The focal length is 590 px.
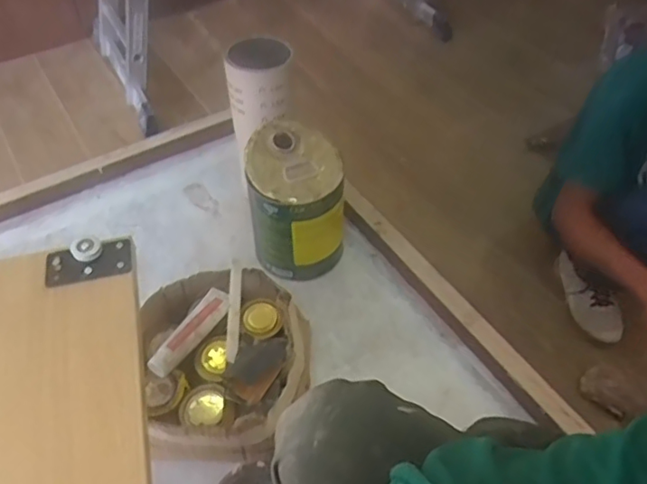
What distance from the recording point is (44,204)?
1.149 metres

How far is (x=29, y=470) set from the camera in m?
0.482

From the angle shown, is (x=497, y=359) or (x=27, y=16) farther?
(x=27, y=16)

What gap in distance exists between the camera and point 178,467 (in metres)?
0.808

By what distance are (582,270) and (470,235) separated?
1.147ft

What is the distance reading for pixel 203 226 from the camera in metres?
1.131

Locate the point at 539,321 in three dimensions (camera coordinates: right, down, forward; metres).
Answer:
(0.539, 0.200, 1.466)

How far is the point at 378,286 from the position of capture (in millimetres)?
1038

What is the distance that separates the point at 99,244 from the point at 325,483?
38.9 centimetres

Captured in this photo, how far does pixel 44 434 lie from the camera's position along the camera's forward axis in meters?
0.500

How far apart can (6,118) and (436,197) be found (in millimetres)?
1404

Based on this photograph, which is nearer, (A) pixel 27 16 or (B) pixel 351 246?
(B) pixel 351 246

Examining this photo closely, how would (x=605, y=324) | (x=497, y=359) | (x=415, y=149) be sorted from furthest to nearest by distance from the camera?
(x=415, y=149)
(x=605, y=324)
(x=497, y=359)

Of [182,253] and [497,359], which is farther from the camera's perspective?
[182,253]

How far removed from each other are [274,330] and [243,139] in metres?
0.373

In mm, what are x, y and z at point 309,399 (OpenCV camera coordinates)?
(-9, 101, 377)

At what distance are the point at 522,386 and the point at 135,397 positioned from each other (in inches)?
23.24

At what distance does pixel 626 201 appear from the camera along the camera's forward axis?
3.725 ft

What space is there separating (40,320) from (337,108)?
5.092 ft

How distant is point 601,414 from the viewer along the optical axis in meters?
1.224

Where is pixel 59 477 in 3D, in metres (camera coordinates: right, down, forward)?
(-0.215, 0.192, 0.477)

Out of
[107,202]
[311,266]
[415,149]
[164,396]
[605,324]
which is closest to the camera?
[164,396]

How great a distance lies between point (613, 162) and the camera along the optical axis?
1390 mm
